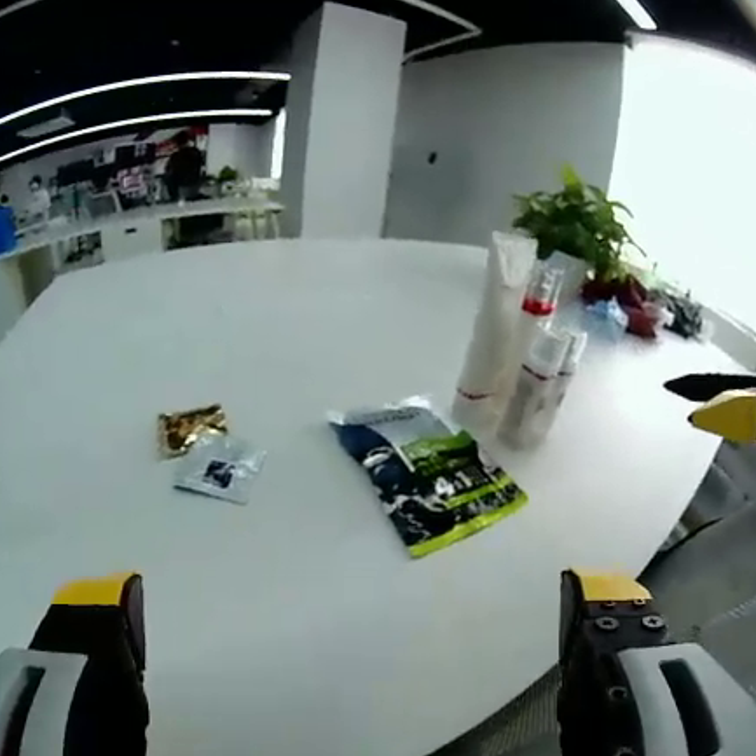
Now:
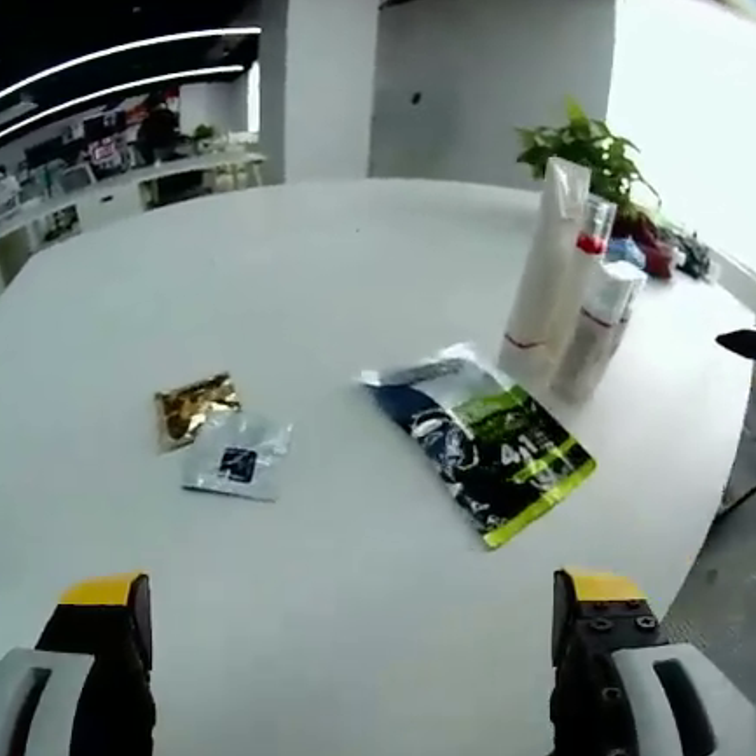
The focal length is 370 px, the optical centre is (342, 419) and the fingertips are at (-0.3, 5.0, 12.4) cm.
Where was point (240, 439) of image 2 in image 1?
[223, 455]
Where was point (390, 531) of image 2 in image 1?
[332, 537]
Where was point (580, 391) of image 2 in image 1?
[525, 439]
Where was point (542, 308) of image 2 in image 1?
[490, 363]
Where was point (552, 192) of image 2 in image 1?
[495, 262]
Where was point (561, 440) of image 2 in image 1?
[496, 478]
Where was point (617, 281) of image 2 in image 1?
[552, 338]
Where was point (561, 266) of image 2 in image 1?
[507, 326]
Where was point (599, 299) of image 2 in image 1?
[538, 355]
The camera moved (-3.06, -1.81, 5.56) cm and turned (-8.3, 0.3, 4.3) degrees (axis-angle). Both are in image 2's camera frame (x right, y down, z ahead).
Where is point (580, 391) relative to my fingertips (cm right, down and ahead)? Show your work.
Same point in image 1: (525, 439)
Lens distortion: too large to triangulate
Depth: about 26.4 cm
Right of the camera: about 20.0 cm
Down from the camera: about -2.3 cm
Offset = (right, down, depth) - fingertips = (20.0, -2.3, 26.4) - (-0.3, 5.0, 12.4) = (20.3, -7.3, 14.0) cm
Between the fingers? no
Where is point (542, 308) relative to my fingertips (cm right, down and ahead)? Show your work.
Same point in image 1: (490, 363)
Lens distortion: too large to triangulate
Depth: about 24.7 cm
Right of the camera: about 15.4 cm
Down from the camera: about -8.6 cm
Offset = (right, down, depth) - fingertips = (15.4, -8.6, 24.7) - (-0.3, 5.0, 12.4) = (15.7, -13.6, 12.3) cm
Between the fingers? no
